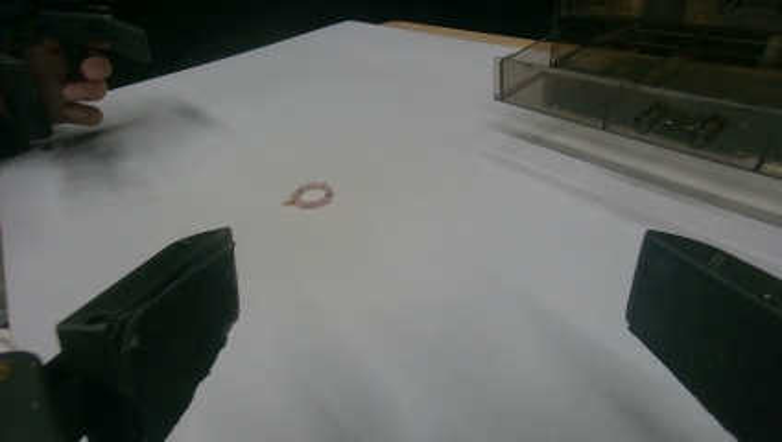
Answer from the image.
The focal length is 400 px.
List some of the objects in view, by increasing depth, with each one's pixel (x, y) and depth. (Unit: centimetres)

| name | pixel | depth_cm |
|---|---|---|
| transparent plastic box | [699, 78] | 24.2 |
| pink beaded bracelet | [294, 199] | 26.4 |

